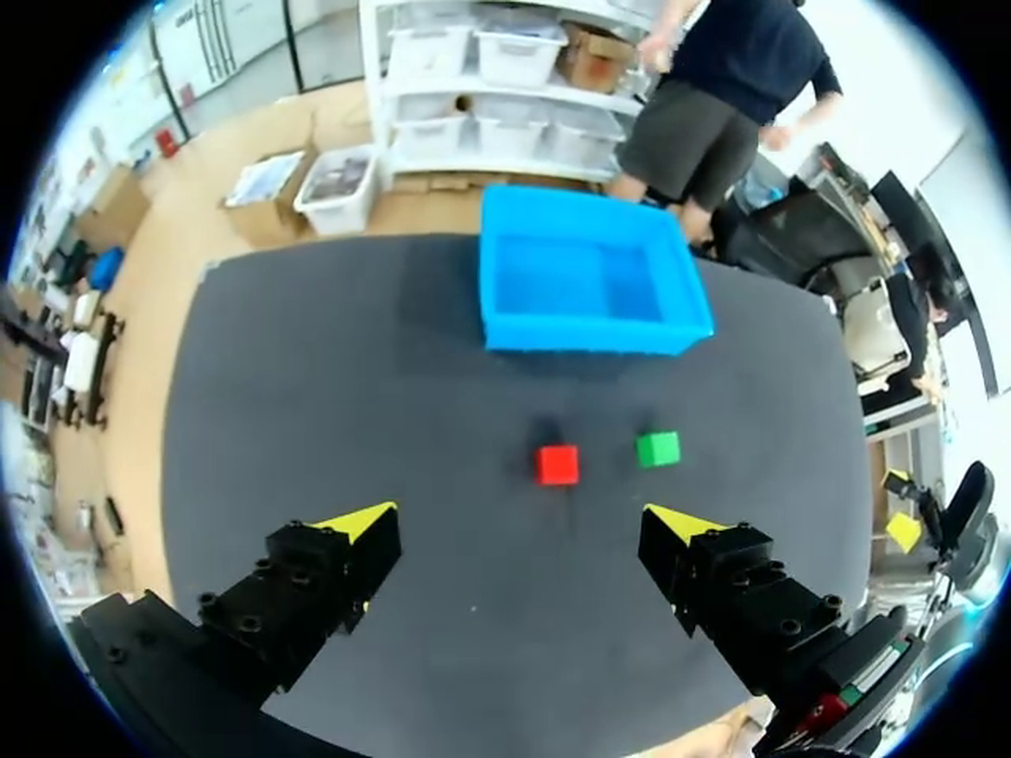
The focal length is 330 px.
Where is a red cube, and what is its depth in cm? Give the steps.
Pixel: (558, 465)
Opposite edges: (534, 465), (578, 465)
Apparent span = 578 − 534 = 44 px
Actual span ≈ 3.8 cm
Distance = focal length × actual span / apparent span = 330 × 3.8 / 44 = 28.5 cm
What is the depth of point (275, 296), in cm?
29.7
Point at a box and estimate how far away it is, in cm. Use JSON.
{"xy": [588, 286], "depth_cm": 36.4}
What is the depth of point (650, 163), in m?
0.854
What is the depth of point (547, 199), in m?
0.319
